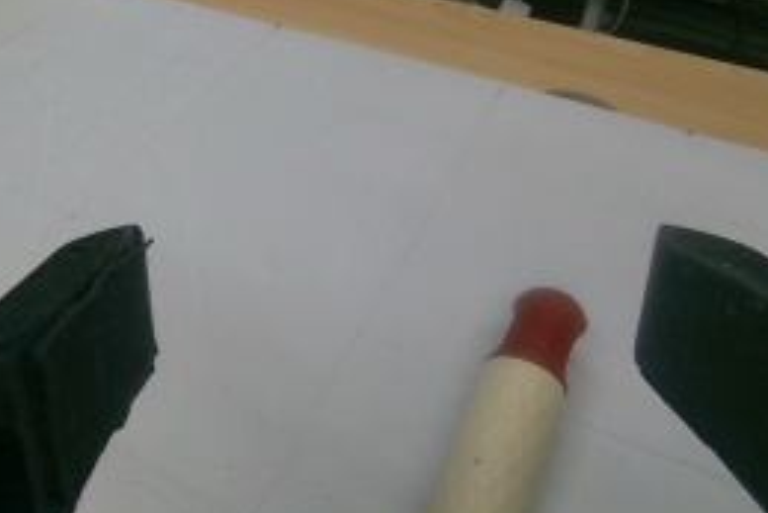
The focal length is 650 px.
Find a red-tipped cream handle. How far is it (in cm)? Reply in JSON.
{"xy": [484, 493], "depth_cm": 15.1}
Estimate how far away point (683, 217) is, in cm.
23.6
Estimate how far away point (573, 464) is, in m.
0.17
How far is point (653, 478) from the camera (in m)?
0.17
